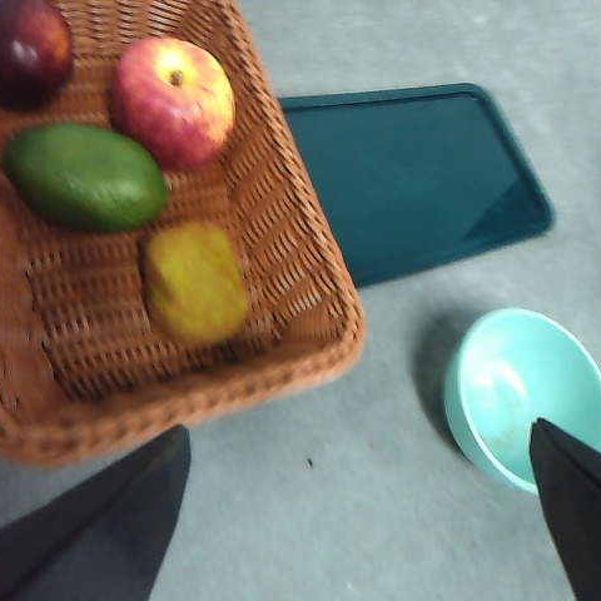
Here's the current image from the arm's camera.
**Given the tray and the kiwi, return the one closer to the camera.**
the kiwi

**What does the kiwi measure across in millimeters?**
53 mm

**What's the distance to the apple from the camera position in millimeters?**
324 mm

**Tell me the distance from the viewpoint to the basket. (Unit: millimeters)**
342 mm

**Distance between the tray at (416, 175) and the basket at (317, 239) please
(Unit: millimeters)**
167 mm

